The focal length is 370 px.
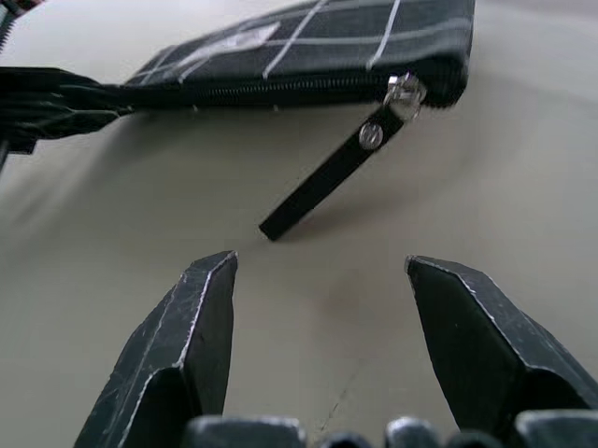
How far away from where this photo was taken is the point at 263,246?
5.60 inches

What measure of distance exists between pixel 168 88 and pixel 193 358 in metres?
0.15

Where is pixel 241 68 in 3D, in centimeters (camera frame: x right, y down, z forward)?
(-2.3, -6.6, 15.6)

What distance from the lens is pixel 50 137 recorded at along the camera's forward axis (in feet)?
0.68

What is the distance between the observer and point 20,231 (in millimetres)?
201

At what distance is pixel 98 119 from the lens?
203 mm

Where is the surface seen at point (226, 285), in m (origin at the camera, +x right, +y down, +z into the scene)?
(-0.015, 0.014, 0.081)

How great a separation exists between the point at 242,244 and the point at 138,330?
0.273 ft

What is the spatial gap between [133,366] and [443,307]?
2.43 inches

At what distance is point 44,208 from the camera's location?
0.21 metres

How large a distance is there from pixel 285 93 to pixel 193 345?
0.353 feet

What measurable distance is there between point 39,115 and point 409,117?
0.642 feet

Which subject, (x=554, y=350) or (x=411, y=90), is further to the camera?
(x=411, y=90)

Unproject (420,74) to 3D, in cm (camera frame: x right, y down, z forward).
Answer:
(3.8, -4.6, 11.2)

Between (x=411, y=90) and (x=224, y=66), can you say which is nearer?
(x=411, y=90)

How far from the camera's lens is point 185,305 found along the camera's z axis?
0.219ft

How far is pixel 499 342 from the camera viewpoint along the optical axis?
6.1 centimetres

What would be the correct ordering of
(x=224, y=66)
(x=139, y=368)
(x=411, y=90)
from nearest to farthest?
1. (x=139, y=368)
2. (x=411, y=90)
3. (x=224, y=66)

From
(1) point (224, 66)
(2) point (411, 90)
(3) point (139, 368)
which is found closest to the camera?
(3) point (139, 368)

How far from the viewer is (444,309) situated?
79mm

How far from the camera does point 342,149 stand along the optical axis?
0.393 feet

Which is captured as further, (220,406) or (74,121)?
(74,121)
